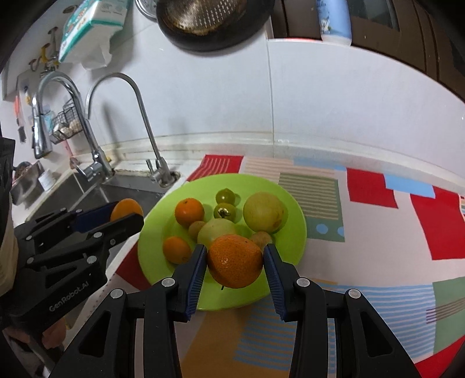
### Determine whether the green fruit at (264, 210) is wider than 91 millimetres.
No

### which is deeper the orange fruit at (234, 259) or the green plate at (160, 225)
The green plate

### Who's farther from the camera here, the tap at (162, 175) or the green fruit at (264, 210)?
The tap

